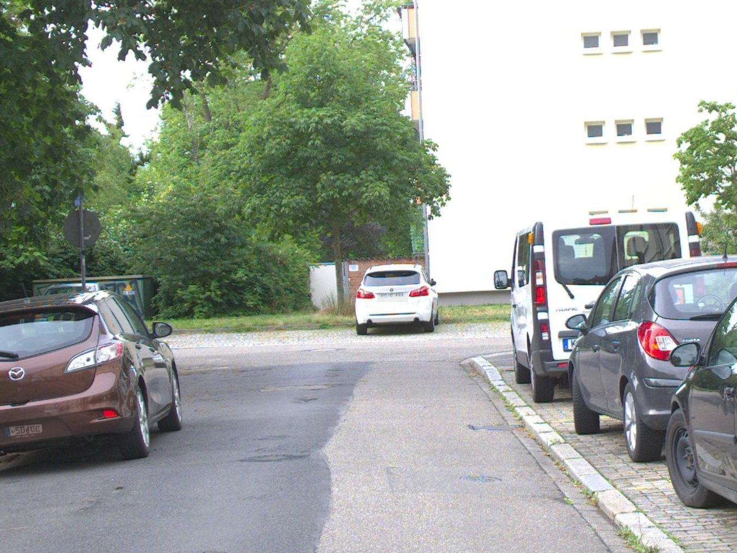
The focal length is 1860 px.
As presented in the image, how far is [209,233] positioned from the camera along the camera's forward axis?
179 ft

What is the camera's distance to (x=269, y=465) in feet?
46.7

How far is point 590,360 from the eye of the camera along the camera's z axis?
16.1m

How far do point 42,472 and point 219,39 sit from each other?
11.6 meters

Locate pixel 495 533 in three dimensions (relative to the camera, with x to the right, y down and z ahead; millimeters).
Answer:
(720, 1452, 10561)

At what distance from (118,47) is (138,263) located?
115 feet

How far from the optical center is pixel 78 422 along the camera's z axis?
14.9m

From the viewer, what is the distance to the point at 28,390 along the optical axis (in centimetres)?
1495

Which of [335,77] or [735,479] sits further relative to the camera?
[335,77]

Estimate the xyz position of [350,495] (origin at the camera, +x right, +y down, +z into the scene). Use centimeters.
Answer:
(-12, 142, 1213)

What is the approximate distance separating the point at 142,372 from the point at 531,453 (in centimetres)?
328

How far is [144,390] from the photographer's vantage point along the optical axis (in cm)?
1522

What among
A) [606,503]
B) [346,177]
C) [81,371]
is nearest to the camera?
[606,503]

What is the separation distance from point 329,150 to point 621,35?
48.2 ft

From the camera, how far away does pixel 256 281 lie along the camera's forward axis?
5570 cm

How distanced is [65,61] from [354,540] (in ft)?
60.5

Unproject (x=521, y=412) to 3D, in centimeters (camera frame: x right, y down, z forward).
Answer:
(161, 142, 1958)

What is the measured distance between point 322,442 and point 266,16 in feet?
34.1

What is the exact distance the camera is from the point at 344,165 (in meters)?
47.1

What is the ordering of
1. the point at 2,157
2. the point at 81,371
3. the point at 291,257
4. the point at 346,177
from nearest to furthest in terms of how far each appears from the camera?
the point at 81,371
the point at 2,157
the point at 346,177
the point at 291,257

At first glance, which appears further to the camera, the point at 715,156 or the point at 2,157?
the point at 715,156

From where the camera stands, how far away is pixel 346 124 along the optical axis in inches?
1824

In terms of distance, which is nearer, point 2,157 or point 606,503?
point 606,503
